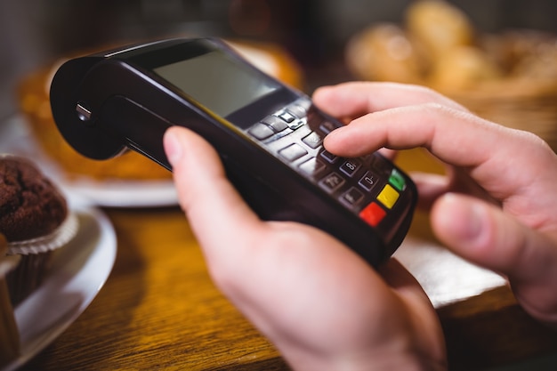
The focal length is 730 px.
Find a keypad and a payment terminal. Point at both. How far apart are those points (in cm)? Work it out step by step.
Keypad: pixel (329, 168), depth: about 34.1 cm
Payment terminal: pixel (238, 132), depth: about 32.9 cm
Offset in the image plane: about 4.5 cm
Depth offset = 34.1 - 32.9 = 1.2 cm
Total distance = sqrt(offset in the image plane^2 + depth offset^2) = sqrt(4.5^2 + 1.2^2) = 4.7 cm
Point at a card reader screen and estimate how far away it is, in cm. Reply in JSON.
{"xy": [217, 82], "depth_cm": 36.5}
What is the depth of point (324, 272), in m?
0.297
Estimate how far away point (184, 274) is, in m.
0.428
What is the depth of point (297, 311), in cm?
29.3
